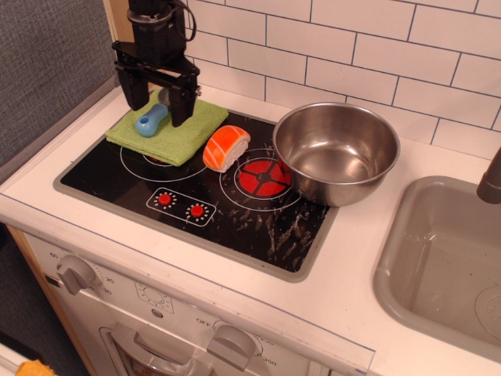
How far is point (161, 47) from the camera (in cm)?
44.2
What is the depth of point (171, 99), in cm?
46.2
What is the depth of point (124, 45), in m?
0.477
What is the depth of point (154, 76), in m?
0.470
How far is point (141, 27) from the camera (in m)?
0.431
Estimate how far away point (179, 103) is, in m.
0.461
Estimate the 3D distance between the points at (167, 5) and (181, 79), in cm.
6.7
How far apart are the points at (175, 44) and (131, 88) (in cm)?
6.9
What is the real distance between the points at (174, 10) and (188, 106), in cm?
9.6
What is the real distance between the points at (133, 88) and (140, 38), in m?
0.067
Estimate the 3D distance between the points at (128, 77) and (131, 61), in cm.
1.6
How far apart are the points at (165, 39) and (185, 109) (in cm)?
7.3
